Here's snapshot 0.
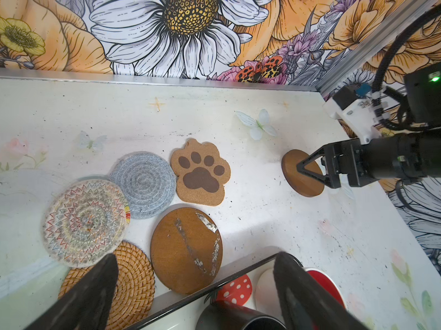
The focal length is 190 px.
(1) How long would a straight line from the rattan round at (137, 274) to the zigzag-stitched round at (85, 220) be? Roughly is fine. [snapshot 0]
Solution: 10 cm.
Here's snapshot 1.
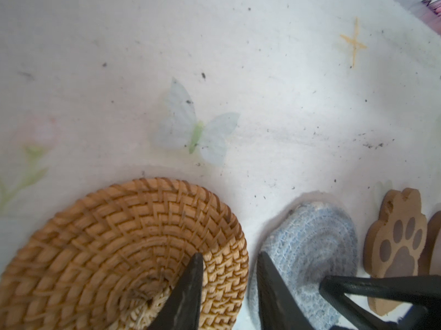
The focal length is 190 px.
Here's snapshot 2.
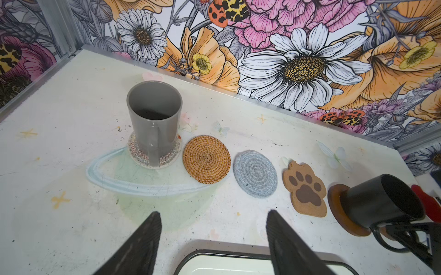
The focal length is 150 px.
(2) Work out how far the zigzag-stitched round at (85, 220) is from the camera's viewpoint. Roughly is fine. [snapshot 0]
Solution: 23 cm.
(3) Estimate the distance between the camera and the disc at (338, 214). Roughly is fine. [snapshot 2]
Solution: 36 cm.
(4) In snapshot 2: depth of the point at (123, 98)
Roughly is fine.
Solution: 37 cm.
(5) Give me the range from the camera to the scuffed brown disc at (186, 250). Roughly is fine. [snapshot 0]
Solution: 27 cm.
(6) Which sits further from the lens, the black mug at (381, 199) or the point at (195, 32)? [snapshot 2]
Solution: The point at (195, 32).
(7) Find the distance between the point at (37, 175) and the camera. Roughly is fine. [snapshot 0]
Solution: 23 cm.
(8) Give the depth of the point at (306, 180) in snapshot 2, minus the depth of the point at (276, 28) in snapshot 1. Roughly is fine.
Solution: 28 cm.
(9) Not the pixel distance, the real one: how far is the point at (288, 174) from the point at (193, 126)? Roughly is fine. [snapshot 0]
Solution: 23 cm.
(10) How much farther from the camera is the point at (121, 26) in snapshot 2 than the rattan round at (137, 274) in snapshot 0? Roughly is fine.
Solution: 17 cm.
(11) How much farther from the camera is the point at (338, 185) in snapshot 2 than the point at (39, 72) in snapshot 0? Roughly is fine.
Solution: 10 cm.
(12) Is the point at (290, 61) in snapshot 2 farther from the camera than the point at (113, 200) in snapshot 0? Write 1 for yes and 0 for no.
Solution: 1
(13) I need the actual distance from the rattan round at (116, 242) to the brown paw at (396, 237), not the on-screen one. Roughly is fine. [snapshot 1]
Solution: 25 cm.
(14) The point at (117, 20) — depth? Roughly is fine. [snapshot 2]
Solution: 40 cm.
